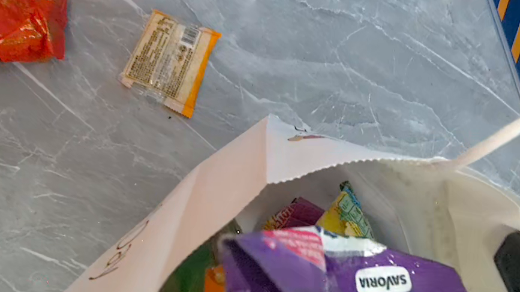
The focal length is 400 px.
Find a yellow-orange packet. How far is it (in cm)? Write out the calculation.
Location: (171, 54)
Edges: (156, 96), (182, 24)
Size in pixels = √((182 - 156)² + (96 - 24)²) = 77 px
Real size ≈ 8.4 cm
Depth = focal length · real size / size in pixels = 400 · 8.4 / 77 = 43.6 cm
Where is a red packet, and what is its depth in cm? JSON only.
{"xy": [19, 21], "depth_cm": 37.3}
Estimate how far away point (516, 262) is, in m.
0.152
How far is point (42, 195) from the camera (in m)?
0.365
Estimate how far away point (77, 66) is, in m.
0.410
